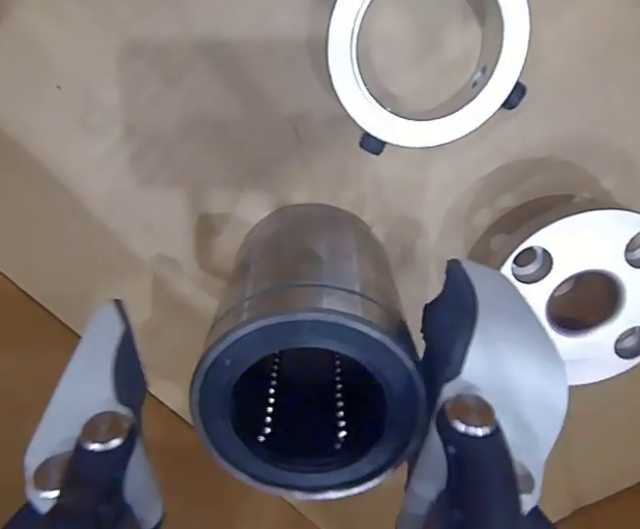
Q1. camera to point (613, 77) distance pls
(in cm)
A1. I'd say 14.0 centimetres.

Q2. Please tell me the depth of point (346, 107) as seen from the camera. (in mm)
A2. I'd say 131 millimetres.

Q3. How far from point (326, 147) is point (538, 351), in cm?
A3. Estimated: 8.5 centimetres.

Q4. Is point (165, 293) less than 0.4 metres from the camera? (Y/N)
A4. Y

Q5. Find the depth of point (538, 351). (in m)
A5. 0.092 metres from the camera.

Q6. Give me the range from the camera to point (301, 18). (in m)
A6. 0.135 metres.

